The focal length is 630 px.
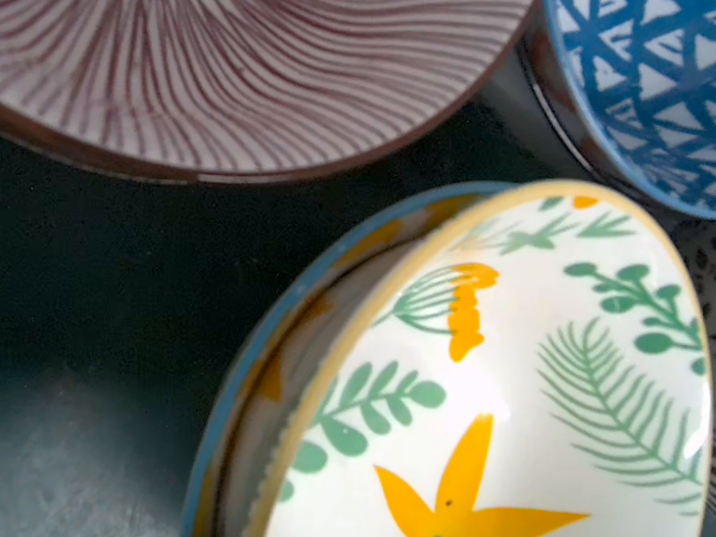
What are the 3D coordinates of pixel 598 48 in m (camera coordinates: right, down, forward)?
(0.063, -0.056, 0.176)

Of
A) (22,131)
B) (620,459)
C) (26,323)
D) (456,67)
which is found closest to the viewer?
(22,131)

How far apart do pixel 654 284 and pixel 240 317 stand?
90 millimetres

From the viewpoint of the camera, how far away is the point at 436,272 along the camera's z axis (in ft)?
0.43

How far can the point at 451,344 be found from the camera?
146 mm

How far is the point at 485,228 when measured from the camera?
0.11 m

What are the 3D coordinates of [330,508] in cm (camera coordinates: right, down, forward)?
(-0.7, 4.8, 13.9)

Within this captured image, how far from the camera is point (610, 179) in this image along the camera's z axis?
0.14 m

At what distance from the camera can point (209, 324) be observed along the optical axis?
15.2 centimetres

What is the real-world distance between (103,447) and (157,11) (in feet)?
0.30

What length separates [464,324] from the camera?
0.471 ft

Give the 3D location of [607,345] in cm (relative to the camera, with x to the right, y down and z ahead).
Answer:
(5.2, 1.5, 14.4)

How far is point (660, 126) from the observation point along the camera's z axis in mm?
174

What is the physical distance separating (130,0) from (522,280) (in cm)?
9.2

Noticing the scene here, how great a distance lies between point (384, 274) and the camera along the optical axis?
0.302ft

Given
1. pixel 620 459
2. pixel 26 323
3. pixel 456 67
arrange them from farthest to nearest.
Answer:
pixel 620 459 → pixel 26 323 → pixel 456 67

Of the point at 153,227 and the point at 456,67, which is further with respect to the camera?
the point at 153,227

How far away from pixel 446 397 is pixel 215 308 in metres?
0.06

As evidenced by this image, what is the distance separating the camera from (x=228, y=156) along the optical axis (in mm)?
79

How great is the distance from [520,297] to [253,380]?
0.07 m

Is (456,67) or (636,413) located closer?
(456,67)

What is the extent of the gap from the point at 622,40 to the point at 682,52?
0.053 ft
